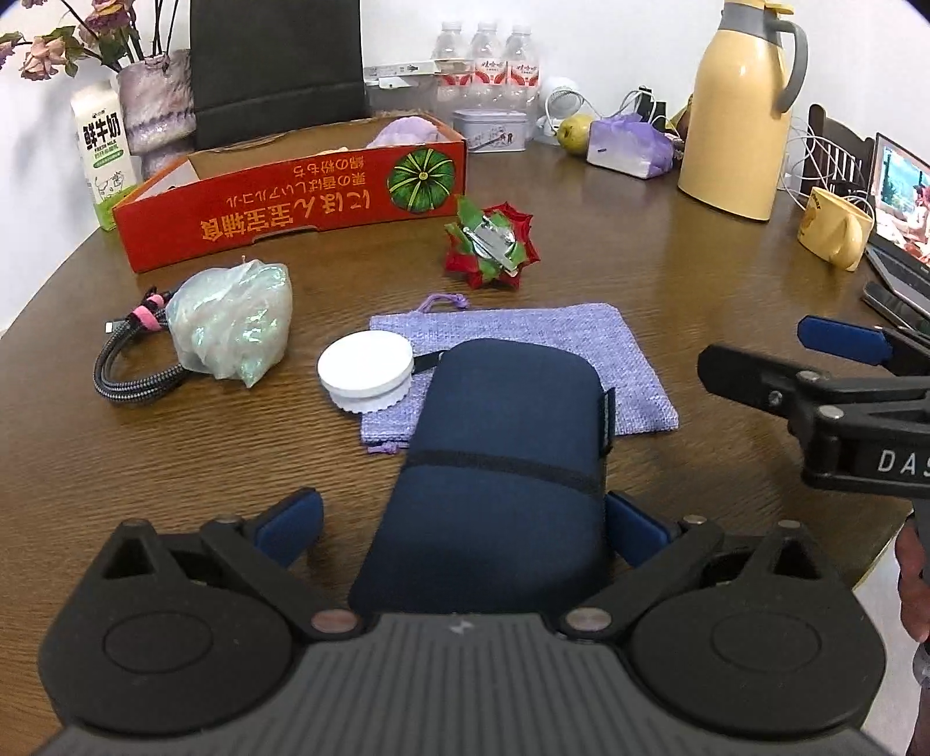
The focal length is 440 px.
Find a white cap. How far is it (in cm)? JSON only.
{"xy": [365, 373], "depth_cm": 17.8}
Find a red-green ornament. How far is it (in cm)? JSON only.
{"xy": [492, 245], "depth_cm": 26.1}
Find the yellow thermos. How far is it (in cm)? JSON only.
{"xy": [739, 111], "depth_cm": 36.3}
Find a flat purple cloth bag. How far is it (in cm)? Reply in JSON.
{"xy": [558, 332], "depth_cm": 23.0}
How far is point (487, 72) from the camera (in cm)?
58.2
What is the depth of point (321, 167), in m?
0.310
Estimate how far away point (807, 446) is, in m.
0.082
